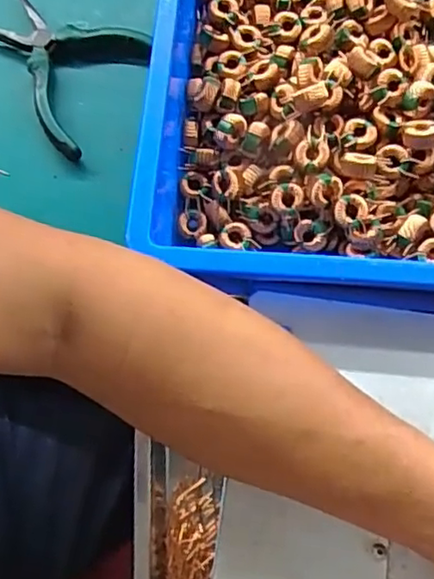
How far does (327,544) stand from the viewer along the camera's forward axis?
34.2 centimetres

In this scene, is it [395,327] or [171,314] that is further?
[395,327]

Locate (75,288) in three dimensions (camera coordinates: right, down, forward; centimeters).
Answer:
(-6.9, -0.1, 29.7)

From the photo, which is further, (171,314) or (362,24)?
(362,24)

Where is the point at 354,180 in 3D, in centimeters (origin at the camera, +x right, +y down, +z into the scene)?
(8.5, -6.8, 37.4)

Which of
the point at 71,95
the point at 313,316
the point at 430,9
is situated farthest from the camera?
the point at 71,95

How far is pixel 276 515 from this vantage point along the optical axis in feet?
1.132

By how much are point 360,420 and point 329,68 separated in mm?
227

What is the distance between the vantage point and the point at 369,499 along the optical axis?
0.999ft

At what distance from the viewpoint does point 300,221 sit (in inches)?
15.05

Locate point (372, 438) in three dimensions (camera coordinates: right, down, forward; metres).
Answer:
(0.074, 0.070, 0.300)

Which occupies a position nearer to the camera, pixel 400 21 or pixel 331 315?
pixel 331 315

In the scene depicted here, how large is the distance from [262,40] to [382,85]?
0.305 ft

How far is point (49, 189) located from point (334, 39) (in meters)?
0.225

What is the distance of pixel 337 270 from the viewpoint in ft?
1.095

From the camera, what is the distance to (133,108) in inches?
17.57

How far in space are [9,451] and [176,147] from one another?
0.884ft

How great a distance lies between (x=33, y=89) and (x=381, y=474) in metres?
0.348

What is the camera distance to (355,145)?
14.91 inches

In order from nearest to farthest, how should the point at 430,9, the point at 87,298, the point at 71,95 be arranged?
1. the point at 87,298
2. the point at 430,9
3. the point at 71,95

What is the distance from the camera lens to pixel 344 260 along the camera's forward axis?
13.09 inches

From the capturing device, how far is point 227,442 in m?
0.312

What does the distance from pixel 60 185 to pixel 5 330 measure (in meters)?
0.176
